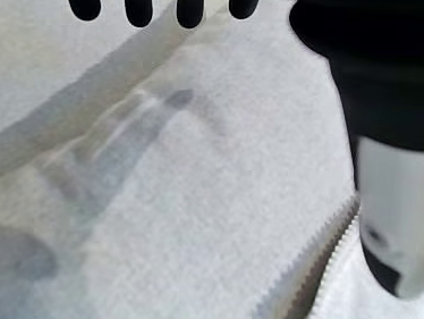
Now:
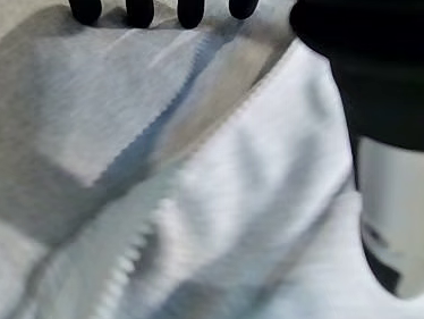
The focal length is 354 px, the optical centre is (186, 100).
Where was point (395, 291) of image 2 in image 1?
on the gripper
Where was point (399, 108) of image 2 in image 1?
on the gripper
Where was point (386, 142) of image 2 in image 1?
on the gripper
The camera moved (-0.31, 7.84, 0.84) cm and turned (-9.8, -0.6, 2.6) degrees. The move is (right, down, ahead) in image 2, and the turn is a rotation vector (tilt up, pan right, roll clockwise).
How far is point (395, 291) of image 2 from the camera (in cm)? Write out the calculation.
In image 1: it moves with the camera, so can't triangulate
Depth by eye ≈ 9.6 cm
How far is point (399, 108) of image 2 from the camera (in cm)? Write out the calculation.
In image 1: it moves with the camera, so can't triangulate
Depth by eye ≈ 6.5 cm
